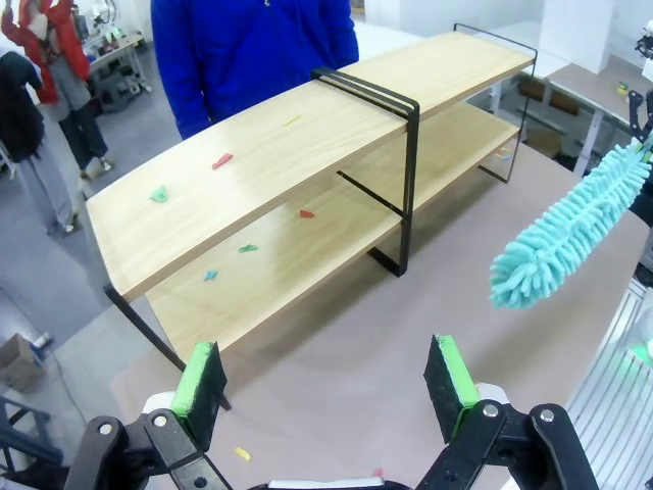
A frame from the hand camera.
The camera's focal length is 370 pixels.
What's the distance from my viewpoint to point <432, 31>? 1.90 m
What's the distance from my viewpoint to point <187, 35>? 0.62 m
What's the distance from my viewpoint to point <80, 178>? 2.45 m
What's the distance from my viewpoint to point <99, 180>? 2.47 m
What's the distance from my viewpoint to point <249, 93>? 0.74 m
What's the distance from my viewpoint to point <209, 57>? 0.67 m
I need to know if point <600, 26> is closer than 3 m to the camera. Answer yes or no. Yes
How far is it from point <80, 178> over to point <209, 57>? 2.49 m
